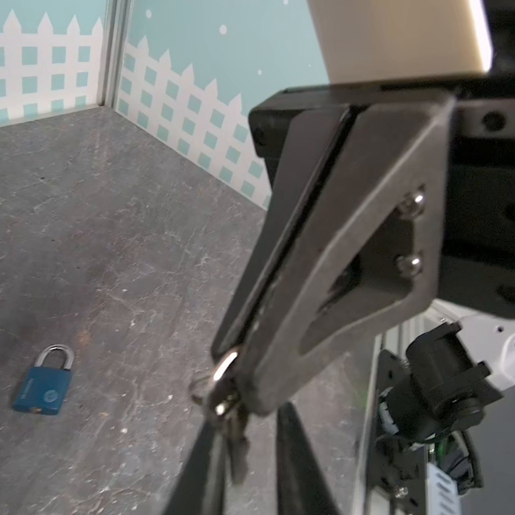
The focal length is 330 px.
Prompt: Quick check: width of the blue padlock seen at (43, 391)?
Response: around 3.9 cm

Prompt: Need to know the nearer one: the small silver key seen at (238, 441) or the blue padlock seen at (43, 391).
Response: the small silver key

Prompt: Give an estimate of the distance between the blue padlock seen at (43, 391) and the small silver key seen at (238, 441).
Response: around 30.2 cm

